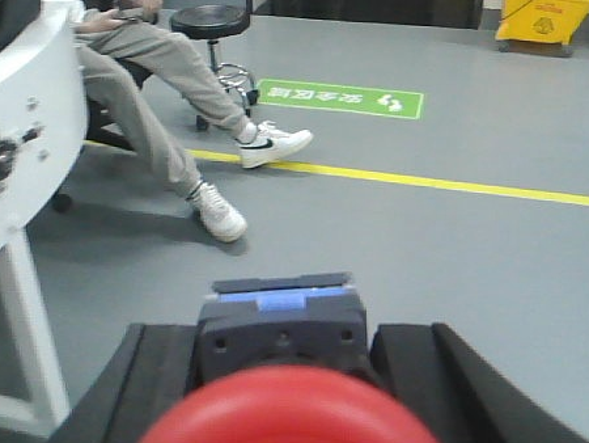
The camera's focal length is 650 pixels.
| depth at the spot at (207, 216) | 76.6 in |
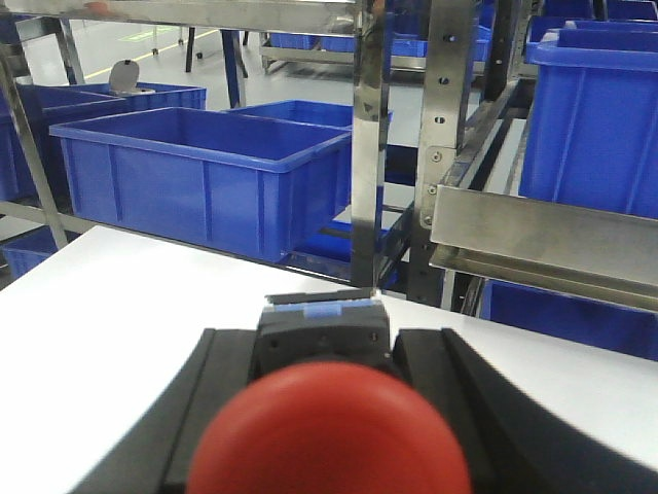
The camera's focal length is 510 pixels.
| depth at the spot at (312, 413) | 2.9 in |
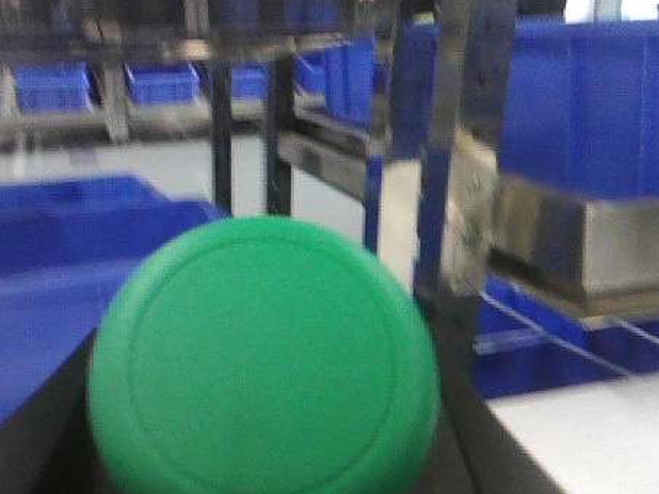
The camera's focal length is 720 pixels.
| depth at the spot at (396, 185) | 25.2 in |
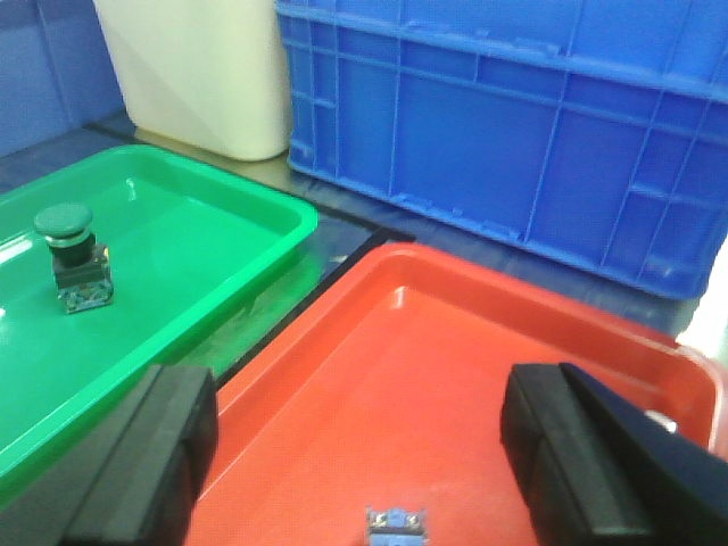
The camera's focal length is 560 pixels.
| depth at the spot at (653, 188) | 16.3 in |
